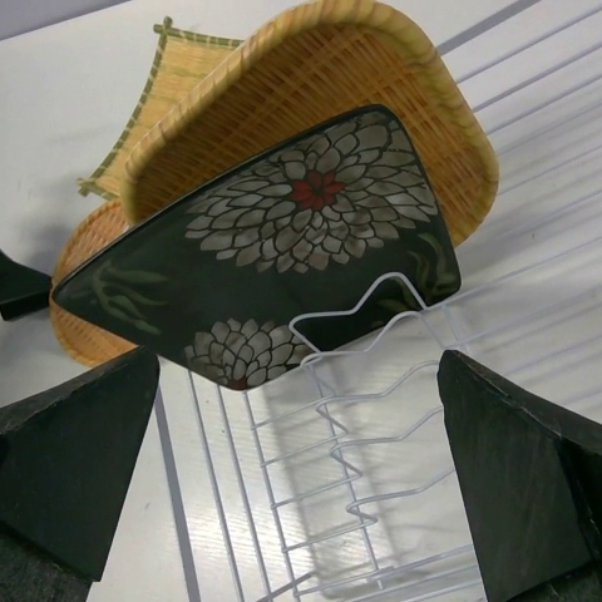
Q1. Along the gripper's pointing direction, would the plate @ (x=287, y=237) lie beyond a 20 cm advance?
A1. nope

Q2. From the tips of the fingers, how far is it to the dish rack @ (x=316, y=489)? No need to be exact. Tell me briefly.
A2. Around 25 cm to the dish rack @ (x=316, y=489).

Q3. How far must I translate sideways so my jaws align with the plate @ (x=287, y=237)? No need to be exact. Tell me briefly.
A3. Probably 1 cm to the left.

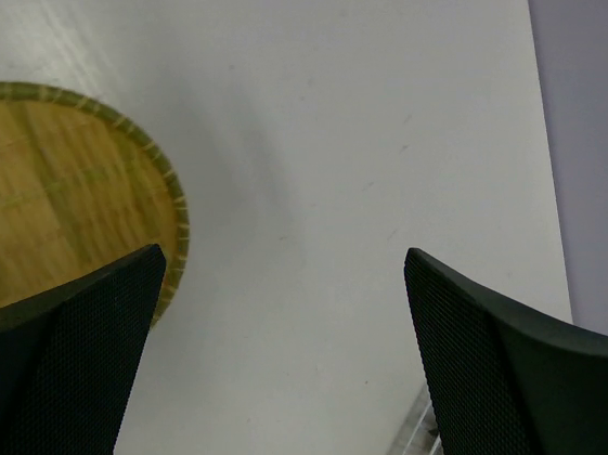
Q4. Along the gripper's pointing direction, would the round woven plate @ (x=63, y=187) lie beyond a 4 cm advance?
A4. yep

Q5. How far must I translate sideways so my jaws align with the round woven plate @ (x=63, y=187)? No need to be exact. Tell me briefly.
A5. Probably 13 cm to the left.

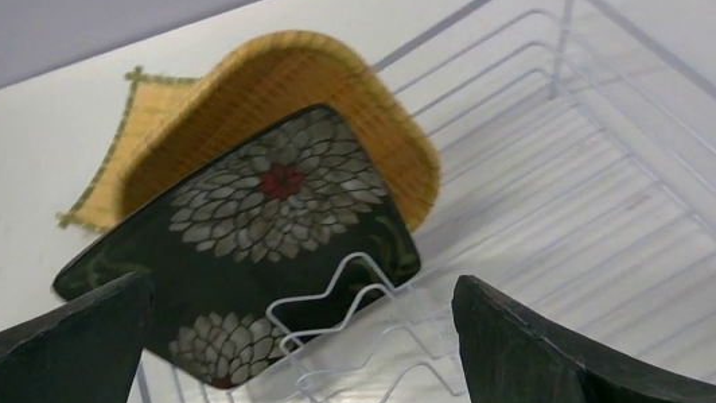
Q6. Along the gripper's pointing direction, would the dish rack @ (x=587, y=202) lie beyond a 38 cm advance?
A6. nope

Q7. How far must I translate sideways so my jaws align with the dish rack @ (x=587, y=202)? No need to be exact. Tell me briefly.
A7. Probably 21 cm to the right.

